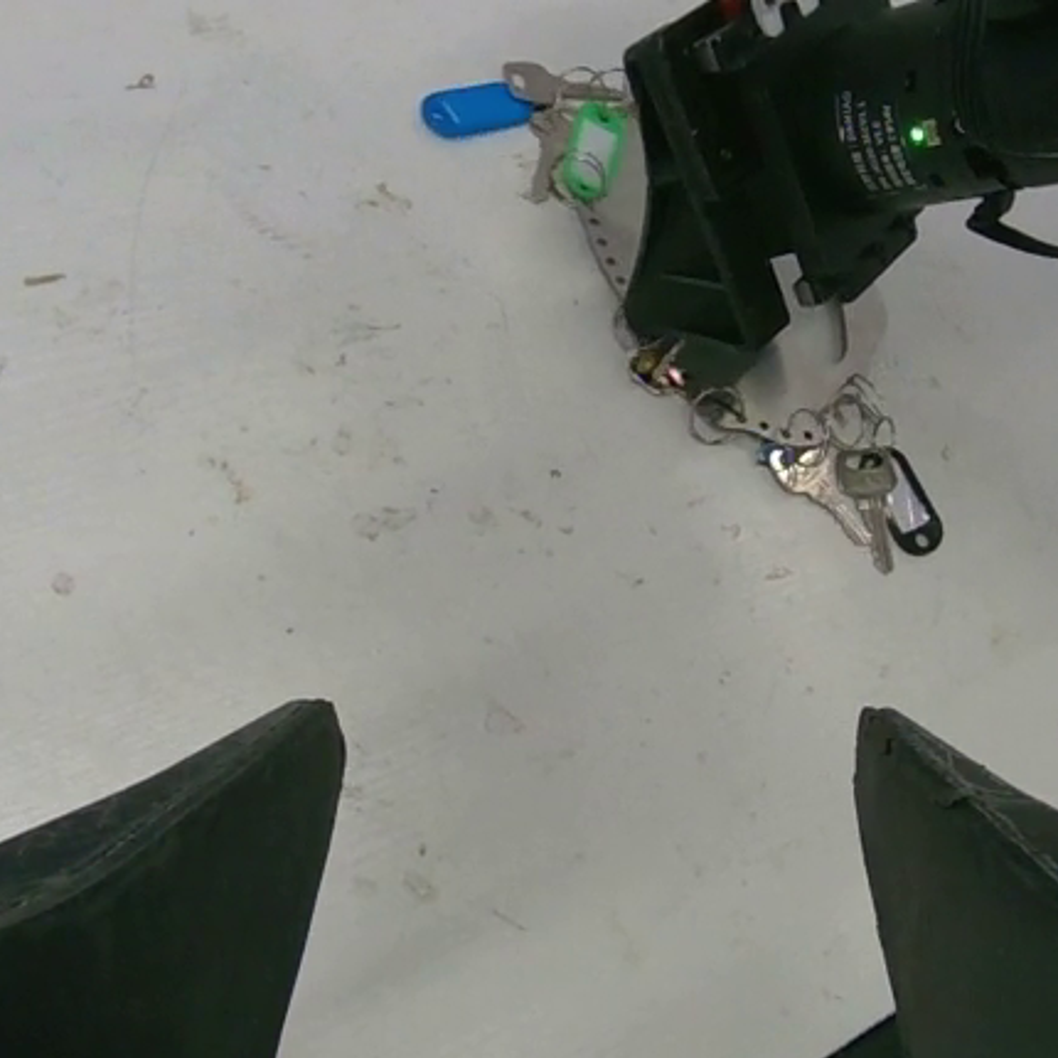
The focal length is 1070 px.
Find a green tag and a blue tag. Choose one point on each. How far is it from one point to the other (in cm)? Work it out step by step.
Green tag: pixel (589, 153), depth ≈ 43.0 cm
Blue tag: pixel (471, 111), depth ≈ 42.8 cm
Difference in the image plane ≈ 5.0 cm
Depth difference = 43.0 - 42.8 = 0.2 cm
Total distance = √(difference in the image plane² + depth difference²) = √(5.0² + 0.2²) = 5.0 cm
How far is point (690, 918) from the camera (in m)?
0.353
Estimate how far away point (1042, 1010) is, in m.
0.081
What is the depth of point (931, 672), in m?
0.412
